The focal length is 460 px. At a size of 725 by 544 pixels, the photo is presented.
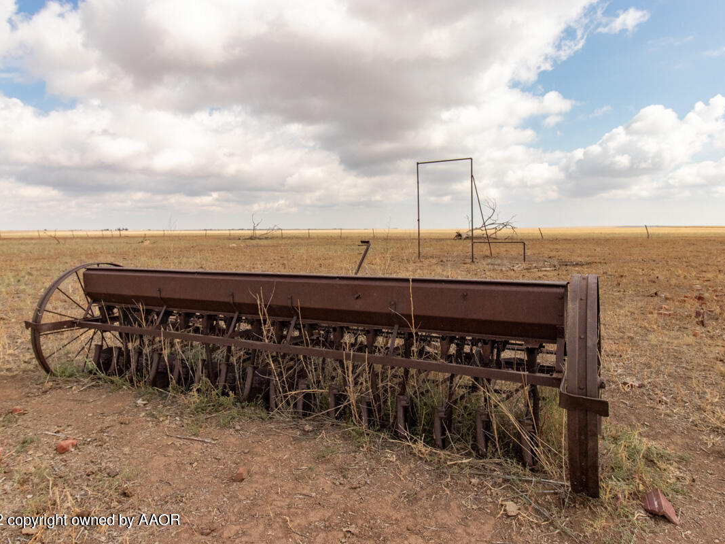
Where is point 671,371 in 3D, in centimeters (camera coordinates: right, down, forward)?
(378, 122, 567)

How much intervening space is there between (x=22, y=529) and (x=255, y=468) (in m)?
1.38

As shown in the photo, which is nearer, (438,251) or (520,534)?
(520,534)

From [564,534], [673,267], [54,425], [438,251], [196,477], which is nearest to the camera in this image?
[564,534]

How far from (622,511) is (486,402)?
132 centimetres

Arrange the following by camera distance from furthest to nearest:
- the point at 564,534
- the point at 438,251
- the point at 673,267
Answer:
the point at 438,251 → the point at 673,267 → the point at 564,534

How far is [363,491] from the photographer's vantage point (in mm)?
3122

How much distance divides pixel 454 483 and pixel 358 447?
32.3 inches

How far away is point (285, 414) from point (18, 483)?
6.41ft

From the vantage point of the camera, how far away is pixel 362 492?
311 centimetres

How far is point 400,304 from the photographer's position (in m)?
3.84

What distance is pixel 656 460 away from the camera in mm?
3584

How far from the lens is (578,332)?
2870 mm

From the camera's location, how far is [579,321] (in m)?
2.91

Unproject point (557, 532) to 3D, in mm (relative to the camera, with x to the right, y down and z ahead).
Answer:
(1147, 1530, 2727)

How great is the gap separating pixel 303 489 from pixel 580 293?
224cm

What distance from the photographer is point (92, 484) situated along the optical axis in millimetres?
3187

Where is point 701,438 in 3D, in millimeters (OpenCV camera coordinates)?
(2915, 1436, 3985)

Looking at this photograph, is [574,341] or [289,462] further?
[289,462]

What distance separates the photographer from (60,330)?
5.07 meters

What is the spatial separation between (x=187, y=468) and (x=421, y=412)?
6.24ft

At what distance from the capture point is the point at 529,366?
11.9 feet
